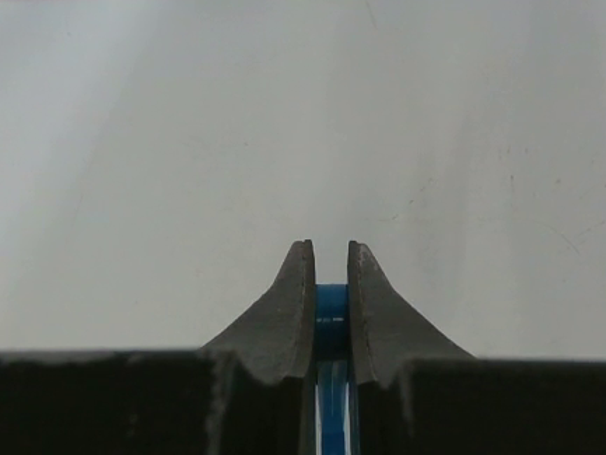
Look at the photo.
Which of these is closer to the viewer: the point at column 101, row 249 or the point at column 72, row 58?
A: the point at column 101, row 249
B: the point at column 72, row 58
A
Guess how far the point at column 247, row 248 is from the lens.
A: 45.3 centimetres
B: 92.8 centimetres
A
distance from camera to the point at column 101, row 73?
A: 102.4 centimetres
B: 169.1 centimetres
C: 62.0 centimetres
C
